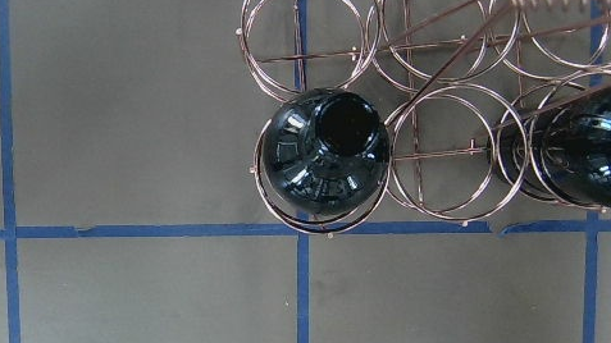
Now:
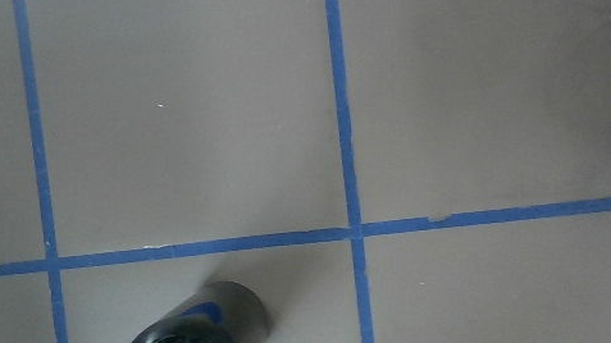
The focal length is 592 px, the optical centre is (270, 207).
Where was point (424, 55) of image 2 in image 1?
[81, 80]
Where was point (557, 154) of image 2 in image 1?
[190, 181]
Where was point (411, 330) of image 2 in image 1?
[53, 325]
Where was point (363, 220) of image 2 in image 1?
[17, 224]
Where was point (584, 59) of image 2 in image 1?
[219, 100]
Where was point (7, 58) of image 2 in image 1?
out of view
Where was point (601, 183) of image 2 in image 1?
[225, 211]
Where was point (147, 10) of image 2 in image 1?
out of view
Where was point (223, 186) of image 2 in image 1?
out of view
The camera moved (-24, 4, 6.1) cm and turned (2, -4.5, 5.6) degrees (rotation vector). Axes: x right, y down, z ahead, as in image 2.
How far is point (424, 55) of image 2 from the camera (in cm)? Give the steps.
In image 1: (81, 80)
Lens distortion: small
With the camera's turn undone = (81, 80) rotated by (-2, 4.5, -5.6) degrees = (122, 120)
Parallax in x = 122 - 424 = -302 px
Pixels from centre = 122 - 270 = -148 px
Depth = (focal length * move right - pixels from centre * move ahead) / parallax = (592 * (-24) - (-148) * 6.1) / (-302) = (-14208 - (-902.8)) / (-302) = -13305.2 / (-302) = 44.1 cm
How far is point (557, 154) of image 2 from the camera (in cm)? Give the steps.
In image 1: (190, 181)
Lens distortion: small
With the camera's turn undone = (190, 181) rotated by (-2, 4.5, -5.6) degrees = (236, 207)
Parallax in x = 236 - 557 = -321 px
Pixels from centre = 236 - 270 = -34 px
Depth = (focal length * move right - pixels from centre * move ahead) / parallax = (592 * (-24) - (-34) * 6.1) / (-321) = (-14208 - (-207.4)) / (-321) = -14000.6 / (-321) = 43.6 cm
